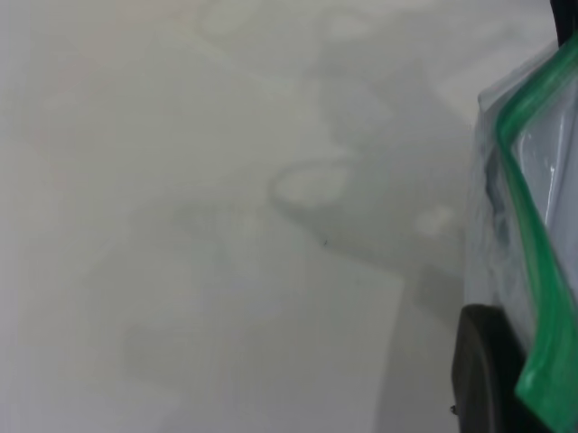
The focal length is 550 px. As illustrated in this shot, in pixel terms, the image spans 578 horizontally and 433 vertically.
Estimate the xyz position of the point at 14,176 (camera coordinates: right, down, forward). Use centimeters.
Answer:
(-17.9, -3.0, 35.7)

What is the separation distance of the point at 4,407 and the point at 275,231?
0.17 m

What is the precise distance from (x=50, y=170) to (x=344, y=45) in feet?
0.75

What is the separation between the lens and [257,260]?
31.8cm

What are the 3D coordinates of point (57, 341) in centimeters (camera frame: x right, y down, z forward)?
(-12.6, 6.3, 29.5)

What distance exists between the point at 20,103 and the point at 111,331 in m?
0.20

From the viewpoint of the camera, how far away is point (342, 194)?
342 millimetres

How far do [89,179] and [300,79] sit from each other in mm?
161

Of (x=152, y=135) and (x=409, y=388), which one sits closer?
(x=409, y=388)

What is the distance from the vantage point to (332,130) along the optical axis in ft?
1.22

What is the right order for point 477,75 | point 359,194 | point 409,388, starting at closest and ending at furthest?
point 409,388 → point 359,194 → point 477,75

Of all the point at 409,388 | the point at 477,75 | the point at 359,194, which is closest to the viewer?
the point at 409,388

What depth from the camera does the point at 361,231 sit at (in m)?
0.33

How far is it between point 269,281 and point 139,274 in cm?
7.4

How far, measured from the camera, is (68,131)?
1.236 ft

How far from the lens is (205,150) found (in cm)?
36.5

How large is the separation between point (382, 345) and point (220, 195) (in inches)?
5.31

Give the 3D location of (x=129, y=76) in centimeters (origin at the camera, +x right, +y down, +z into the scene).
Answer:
(-12.0, -10.7, 40.5)

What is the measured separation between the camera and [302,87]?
396mm

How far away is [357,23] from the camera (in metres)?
0.43

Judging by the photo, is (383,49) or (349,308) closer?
(349,308)

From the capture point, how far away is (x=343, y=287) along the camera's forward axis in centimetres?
30.8
